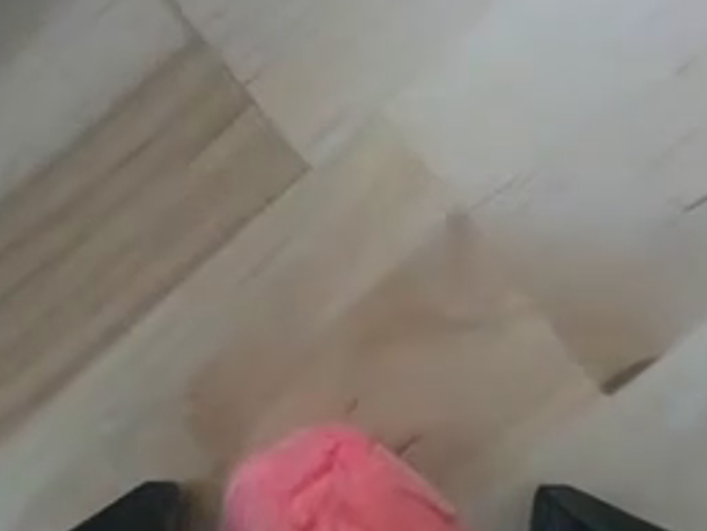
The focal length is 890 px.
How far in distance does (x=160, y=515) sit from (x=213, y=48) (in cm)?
5.5

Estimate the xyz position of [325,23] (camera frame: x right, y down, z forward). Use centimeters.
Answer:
(-0.4, -2.8, 10.9)

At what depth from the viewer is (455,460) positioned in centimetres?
11.5

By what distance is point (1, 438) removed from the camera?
111 millimetres

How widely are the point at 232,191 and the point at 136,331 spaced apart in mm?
21

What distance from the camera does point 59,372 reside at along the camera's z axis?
0.110m

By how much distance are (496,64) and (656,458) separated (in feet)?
0.176

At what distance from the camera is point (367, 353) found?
4.45 inches

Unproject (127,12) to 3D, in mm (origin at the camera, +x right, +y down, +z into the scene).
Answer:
(-27, -30, 107)

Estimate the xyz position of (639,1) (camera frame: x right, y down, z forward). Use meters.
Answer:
(0.033, -0.030, 0.111)

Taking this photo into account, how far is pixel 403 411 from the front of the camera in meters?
0.114

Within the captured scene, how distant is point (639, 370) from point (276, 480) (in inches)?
1.91

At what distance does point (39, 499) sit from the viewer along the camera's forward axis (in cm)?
11.2

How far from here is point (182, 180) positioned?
0.109 m

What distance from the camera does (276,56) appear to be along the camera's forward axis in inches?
4.28

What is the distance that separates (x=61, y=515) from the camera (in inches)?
4.42

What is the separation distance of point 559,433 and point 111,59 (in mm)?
73
